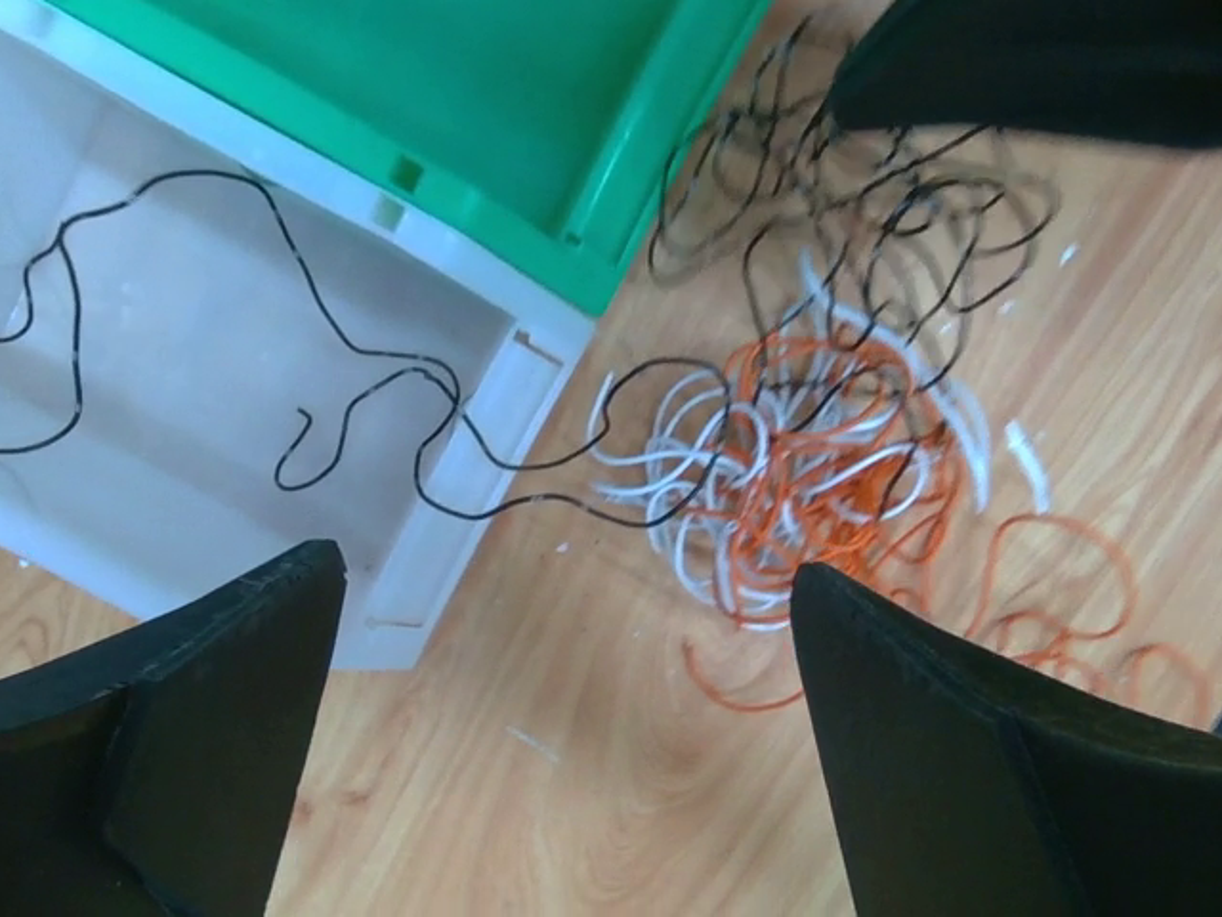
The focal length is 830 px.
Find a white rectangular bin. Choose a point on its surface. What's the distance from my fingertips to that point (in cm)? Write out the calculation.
Where the fingertips would meet: at (564, 569), depth ≈ 14.9 cm
White rectangular bin: at (4, 123), depth ≈ 22.1 cm
Ahead = object depth - fingertip depth = 22.1 - 14.9 = 7.2 cm
Right of the fingertips ≈ -15.2 cm
Down from the fingertips ≈ -11.2 cm
Straight-line distance = √(ahead² + right² + down²) = √(7.2² + (-15.2)² + (-11.2)²) = 20.2 cm
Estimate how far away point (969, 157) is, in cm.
26.7
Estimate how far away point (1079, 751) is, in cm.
6.7
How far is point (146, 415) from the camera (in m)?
0.270
